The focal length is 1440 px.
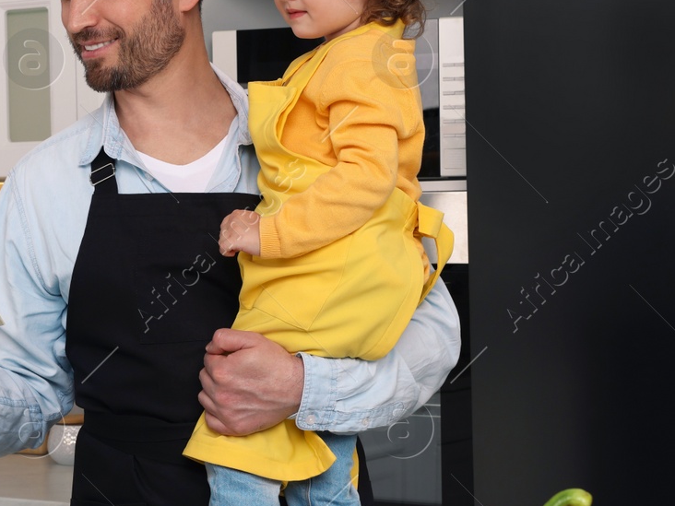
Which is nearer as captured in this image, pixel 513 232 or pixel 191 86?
pixel 191 86

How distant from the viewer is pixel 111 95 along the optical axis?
175cm

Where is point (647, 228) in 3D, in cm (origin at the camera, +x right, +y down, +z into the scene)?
(42, -3, 199)

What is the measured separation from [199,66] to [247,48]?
0.65 metres

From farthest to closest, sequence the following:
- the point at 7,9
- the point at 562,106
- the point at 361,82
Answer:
the point at 7,9 > the point at 562,106 > the point at 361,82

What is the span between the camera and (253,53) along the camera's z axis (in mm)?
2389

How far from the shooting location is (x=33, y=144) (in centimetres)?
278

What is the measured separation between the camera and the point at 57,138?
1.75 m

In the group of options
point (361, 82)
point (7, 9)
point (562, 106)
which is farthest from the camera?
point (7, 9)

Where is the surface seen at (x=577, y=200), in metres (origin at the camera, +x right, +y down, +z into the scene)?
(0.33, -0.07, 2.04)

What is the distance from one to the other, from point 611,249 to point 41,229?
0.79m

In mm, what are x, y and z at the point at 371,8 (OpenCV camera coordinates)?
(38, -281, 1661)

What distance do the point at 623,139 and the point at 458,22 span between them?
0.34m

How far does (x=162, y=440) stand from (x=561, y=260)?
0.68 metres

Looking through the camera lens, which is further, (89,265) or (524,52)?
(524,52)

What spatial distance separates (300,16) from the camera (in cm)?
167

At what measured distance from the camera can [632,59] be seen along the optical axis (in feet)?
6.54

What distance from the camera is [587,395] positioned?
2.04 m

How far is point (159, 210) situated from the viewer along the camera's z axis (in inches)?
66.1

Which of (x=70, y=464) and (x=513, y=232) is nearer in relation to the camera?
(x=513, y=232)

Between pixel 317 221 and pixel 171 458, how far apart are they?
33 cm

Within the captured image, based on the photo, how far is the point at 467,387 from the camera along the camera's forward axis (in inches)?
87.8

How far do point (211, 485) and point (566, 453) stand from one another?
65 cm
